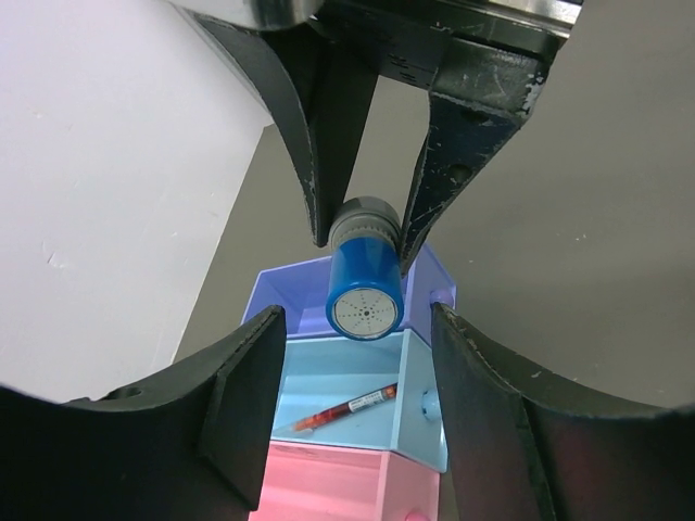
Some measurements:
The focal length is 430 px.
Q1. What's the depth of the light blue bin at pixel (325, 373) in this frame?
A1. Roughly 38.0 cm.

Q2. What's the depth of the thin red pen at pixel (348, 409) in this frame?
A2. Roughly 34.1 cm.

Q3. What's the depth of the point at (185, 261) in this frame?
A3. Roughly 56.7 cm.

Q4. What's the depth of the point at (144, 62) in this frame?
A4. Roughly 56.2 cm.

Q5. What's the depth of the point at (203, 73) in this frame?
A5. Roughly 64.6 cm.

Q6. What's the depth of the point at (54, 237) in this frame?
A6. Roughly 43.9 cm.

